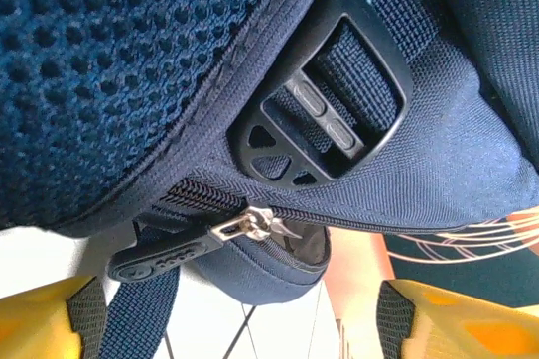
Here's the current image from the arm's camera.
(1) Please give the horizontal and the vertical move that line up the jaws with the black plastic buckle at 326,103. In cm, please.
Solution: right: 1.7, then up: 4.6
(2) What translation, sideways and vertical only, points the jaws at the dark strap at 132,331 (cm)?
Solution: left: 3.4, then down: 3.2
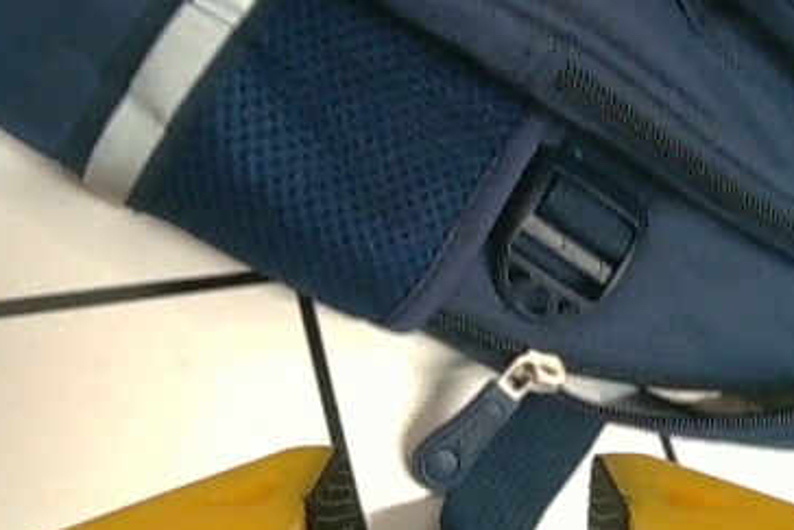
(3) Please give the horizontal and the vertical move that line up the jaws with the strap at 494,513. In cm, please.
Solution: right: 0.7, then down: 9.4
